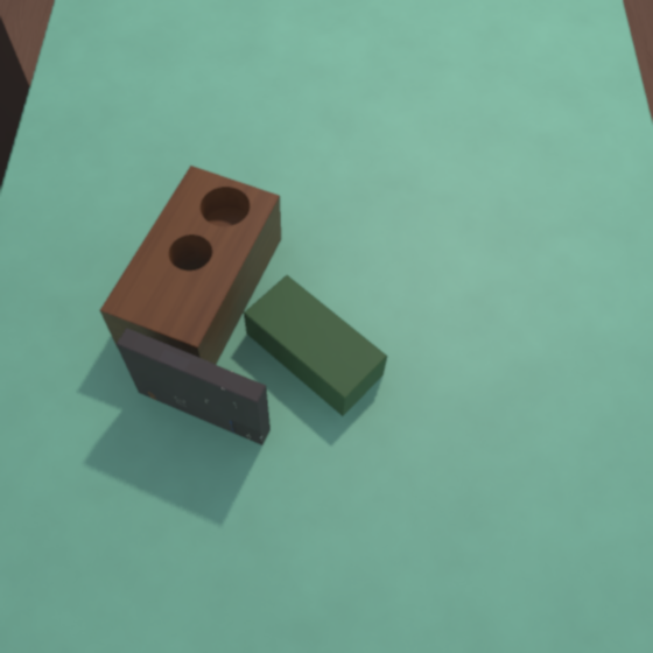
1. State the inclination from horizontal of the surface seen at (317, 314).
0 deg.
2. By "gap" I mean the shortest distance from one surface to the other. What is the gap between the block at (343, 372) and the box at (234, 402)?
0.044 m.
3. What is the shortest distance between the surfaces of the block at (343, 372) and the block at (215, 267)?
0.010 m.
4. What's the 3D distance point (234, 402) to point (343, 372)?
0.087 m.
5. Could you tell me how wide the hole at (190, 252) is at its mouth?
0.032 m.
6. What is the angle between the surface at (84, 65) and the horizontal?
0 deg.
